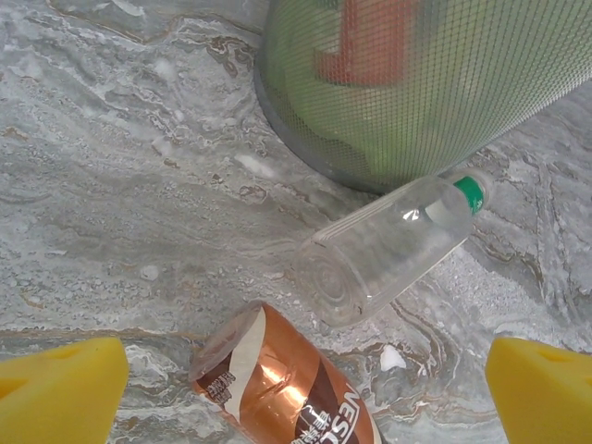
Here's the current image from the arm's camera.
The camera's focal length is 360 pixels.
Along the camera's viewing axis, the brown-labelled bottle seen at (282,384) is 17 cm out.
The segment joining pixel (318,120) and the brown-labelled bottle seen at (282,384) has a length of 18 cm.
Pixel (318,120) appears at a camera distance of 27 cm.
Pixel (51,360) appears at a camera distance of 8 cm.
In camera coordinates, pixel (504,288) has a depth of 33 cm.
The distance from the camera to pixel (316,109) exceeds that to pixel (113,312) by 5 cm.
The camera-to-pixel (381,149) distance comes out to 26 cm.
